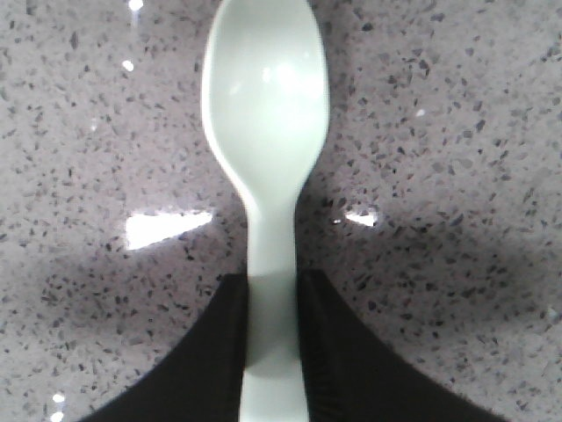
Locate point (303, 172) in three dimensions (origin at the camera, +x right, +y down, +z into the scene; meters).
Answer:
(0.008, -0.005, 0.111)

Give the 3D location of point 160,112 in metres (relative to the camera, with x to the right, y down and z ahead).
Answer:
(-0.030, -0.021, 0.117)

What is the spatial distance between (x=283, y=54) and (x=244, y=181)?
0.033 m

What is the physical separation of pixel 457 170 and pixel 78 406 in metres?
0.130

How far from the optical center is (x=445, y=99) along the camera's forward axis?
0.118m

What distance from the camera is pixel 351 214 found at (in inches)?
4.83

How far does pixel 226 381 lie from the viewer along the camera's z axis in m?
0.087

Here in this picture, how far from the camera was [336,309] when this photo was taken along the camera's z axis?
3.77 inches

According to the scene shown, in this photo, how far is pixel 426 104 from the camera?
0.389 ft

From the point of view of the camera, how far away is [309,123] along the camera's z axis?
0.109 m

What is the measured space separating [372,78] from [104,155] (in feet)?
0.250

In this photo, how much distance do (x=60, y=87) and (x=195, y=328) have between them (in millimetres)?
76

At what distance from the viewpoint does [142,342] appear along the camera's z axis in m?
0.128

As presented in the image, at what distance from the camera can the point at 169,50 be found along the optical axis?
0.115 m

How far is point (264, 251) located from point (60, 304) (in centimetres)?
6.5

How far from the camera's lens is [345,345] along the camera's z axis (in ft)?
0.275

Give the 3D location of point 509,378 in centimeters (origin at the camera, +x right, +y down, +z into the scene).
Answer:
(7.0, 5.5, 12.8)

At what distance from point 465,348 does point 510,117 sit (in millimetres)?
67
